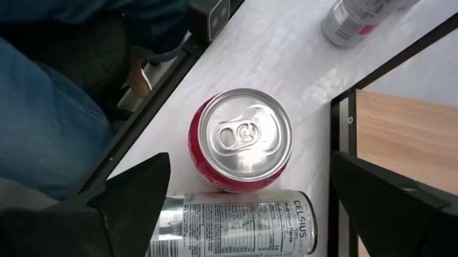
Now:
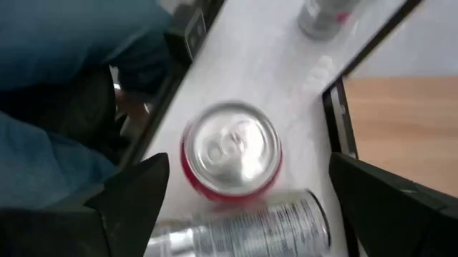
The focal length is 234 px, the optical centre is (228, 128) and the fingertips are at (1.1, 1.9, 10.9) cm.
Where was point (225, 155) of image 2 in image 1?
[237, 140]
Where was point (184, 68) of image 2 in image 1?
[200, 48]
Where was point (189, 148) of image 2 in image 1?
[201, 126]
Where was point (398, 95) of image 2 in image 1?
[406, 116]
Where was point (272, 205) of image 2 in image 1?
[265, 200]
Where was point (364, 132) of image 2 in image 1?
[367, 146]
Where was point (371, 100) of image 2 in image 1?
[379, 116]
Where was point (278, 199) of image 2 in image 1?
[272, 195]
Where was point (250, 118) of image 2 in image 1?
[267, 108]
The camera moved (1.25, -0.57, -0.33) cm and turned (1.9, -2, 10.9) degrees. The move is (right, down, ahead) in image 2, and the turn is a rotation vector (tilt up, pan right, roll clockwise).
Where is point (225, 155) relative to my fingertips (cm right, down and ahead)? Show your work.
In image 1: (237, 140)
Lens distortion: small
With the camera's turn undone = (237, 140) rotated by (-1.9, 2, -10.9) degrees = (248, 145)
Disparity in x = 248 - 225 = 23 px
Pixels from centre = 248 - 228 = 20 px
Depth = (focal length * move right - pixels from centre * move ahead) / disparity = (234 * 1.25 - 20 * (-0.33)) / 23 = (292.5 - (-6.6)) / 23 = 299.1 / 23 = 13.0 cm
Right of the camera = (x - centre x) * depth / focal length = (225 - 228) * 13.0 / 234 = -0.2 cm
Down from the camera = (y - centre y) * depth / focal length = (155 - 128) * 13.0 / 234 = 1.5 cm
Offset = (right, down, depth) - fingertips = (-0.2, 1.5, 13.0) - (1.1, 1.9, 10.9) = (-1.3, -0.4, 2.1) cm
Between the fingers? no
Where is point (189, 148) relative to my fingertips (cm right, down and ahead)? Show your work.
In image 1: (201, 126)
Lens distortion: small
With the camera's turn undone = (201, 126) rotated by (-1.9, 2, -10.9) degrees = (210, 138)
Disparity in x = 210 - 189 = 21 px
Pixels from centre = 210 - 228 = -18 px
Depth = (focal length * move right - pixels from centre * move ahead) / disparity = (234 * 1.25 - (-18) * (-0.33)) / 21 = (292.5 - 5.94) / 21 = 286.56 / 21 = 13.6 cm
Right of the camera = (x - centre x) * depth / focal length = (189 - 228) * 13.6 / 234 = -2.3 cm
Down from the camera = (y - centre y) * depth / focal length = (148 - 128) * 13.6 / 234 = 1.2 cm
Offset = (right, down, depth) - fingertips = (-2.3, 1.2, 13.6) - (1.1, 1.9, 10.9) = (-3.4, -0.7, 2.7) cm
Between the fingers? no
